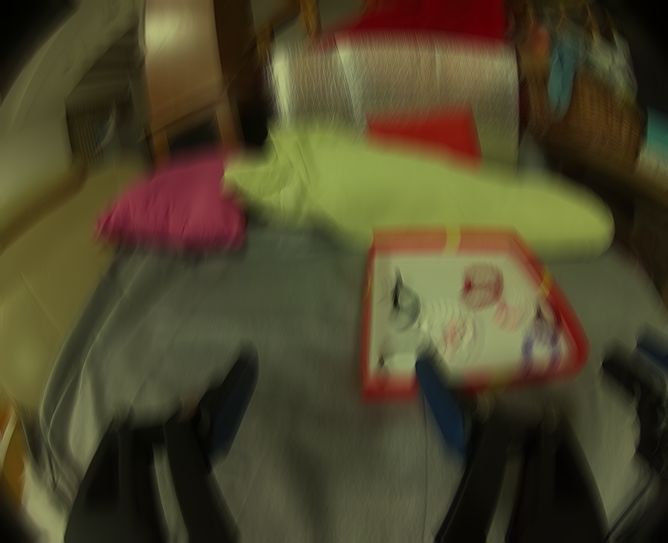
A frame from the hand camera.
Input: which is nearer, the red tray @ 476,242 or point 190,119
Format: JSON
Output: {"result": "red tray @ 476,242"}
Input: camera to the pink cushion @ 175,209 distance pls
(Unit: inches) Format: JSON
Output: {"result_in": 17.9}
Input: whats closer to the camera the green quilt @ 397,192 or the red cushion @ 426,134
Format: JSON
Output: {"result": "green quilt"}
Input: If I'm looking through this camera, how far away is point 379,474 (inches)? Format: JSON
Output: {"result_in": 6.7}
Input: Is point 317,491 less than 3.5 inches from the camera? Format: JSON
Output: {"result": false}
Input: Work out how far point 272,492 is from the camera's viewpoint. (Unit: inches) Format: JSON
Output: {"result_in": 6.4}
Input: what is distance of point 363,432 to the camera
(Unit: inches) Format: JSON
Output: {"result_in": 8.0}
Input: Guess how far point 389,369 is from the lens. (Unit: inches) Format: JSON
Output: {"result_in": 10.0}
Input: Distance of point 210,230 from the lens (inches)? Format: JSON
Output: {"result_in": 18.4}
